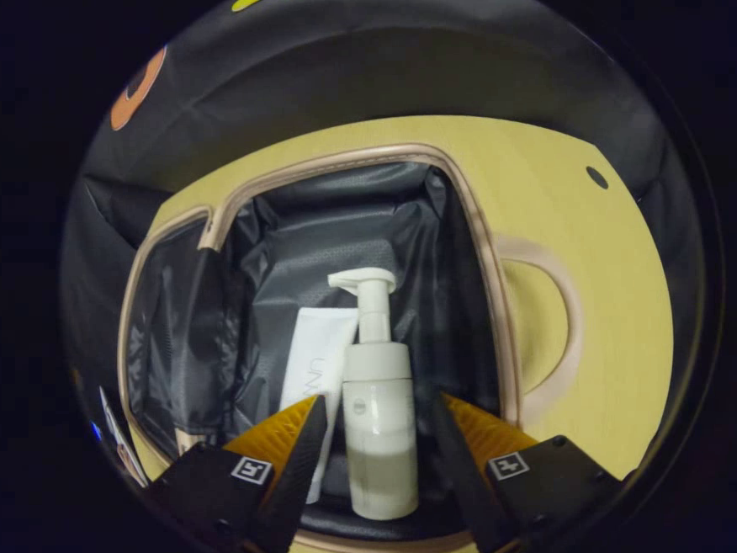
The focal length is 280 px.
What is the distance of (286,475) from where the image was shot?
0.062 meters

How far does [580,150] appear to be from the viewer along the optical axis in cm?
29.3

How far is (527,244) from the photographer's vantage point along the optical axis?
244 mm

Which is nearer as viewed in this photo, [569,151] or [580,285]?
[580,285]

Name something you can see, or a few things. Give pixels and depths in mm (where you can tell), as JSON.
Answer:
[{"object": "wooden table", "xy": [597, 316], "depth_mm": 195}, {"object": "flat white tube", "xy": [315, 350]}, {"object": "white pump bottle", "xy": [379, 401], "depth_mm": 125}, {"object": "suitcase", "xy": [487, 257], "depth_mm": 168}]

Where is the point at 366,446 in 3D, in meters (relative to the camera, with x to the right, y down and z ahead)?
(-0.002, 0.102, 0.114)

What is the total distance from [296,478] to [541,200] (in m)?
0.363

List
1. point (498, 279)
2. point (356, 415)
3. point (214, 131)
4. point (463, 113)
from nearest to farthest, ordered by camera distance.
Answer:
1. point (356, 415)
2. point (498, 279)
3. point (214, 131)
4. point (463, 113)

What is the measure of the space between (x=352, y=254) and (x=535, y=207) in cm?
22.5

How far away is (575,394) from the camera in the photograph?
170 millimetres

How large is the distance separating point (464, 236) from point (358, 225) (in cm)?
11.8

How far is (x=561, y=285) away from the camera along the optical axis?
0.714 feet

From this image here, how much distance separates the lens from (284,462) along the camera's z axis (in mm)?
72

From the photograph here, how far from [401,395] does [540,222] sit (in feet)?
0.855

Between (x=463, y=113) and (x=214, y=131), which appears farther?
(x=463, y=113)

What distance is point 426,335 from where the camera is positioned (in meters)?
0.210

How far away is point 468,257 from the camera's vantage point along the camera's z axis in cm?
19.2

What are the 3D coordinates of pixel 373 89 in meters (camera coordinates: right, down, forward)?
(0.004, -0.317, 0.301)
